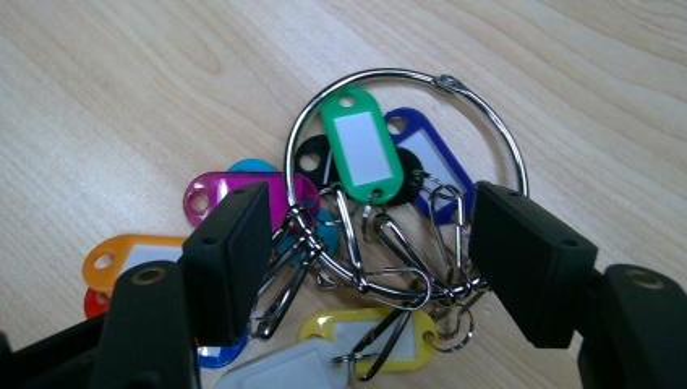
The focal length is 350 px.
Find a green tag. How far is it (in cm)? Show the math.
Pixel: (363, 149)
Opposite edges: (334, 155), (389, 137)
Apparent size = √((389 − 334)² + (155 − 137)²) = 58 px
Physical size ≈ 2.1 cm
Depth = focal length × physical size / apparent size = 350 × 2.1 / 58 = 12.7 cm
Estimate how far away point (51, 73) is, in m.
0.131
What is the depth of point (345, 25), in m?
0.142
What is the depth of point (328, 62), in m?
0.139
